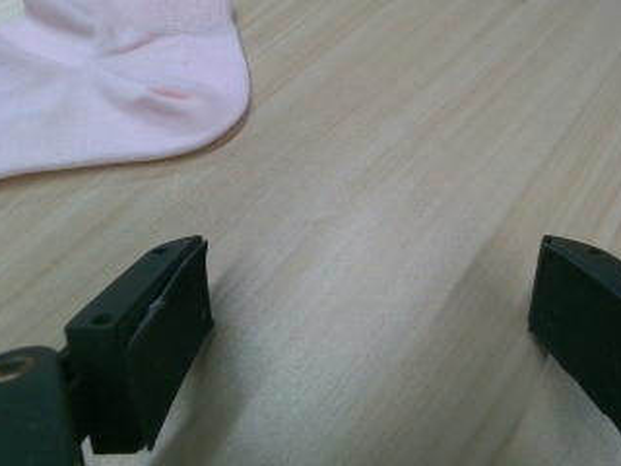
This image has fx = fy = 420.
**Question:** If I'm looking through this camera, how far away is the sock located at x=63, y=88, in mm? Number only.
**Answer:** 146

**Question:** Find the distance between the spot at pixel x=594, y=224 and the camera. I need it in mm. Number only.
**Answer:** 113

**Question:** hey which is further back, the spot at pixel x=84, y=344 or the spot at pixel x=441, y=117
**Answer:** spot at pixel x=441, y=117

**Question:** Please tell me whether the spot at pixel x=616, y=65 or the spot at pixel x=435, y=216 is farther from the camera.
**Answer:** spot at pixel x=616, y=65

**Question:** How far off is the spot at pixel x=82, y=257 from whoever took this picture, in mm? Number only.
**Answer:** 115

